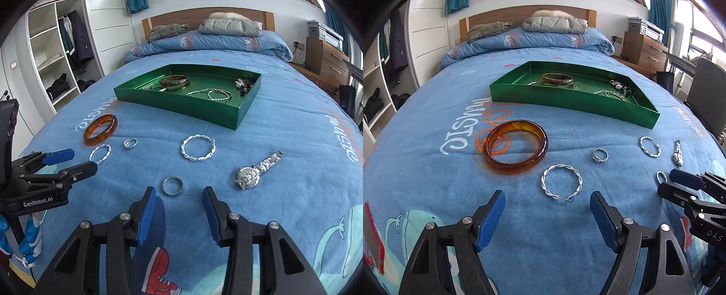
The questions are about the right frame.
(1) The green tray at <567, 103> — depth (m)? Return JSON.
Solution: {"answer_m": 0.208}
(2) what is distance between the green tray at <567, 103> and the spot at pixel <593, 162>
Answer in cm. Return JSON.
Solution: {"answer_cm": 10.9}
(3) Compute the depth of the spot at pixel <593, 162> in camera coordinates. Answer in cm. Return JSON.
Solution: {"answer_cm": 14.8}
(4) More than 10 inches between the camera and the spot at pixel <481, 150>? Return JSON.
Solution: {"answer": false}
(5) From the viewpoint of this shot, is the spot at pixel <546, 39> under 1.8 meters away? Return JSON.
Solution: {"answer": true}
